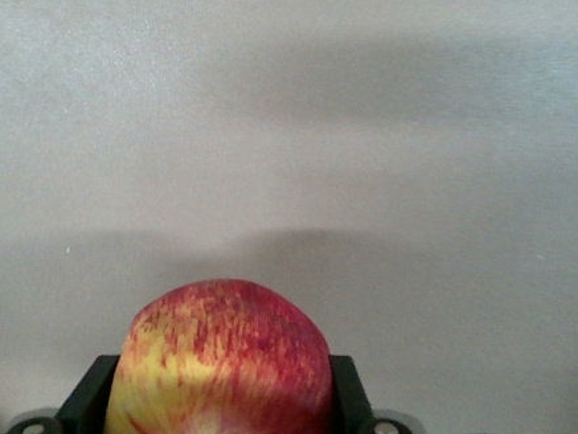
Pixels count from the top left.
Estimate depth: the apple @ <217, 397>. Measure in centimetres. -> 12.2 centimeters.
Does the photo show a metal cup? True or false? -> False.
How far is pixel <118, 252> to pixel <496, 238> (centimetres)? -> 16.7 centimeters.
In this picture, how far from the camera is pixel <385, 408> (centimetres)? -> 25.0 centimeters.
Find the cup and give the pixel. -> I don't see the cup anywhere in the frame.
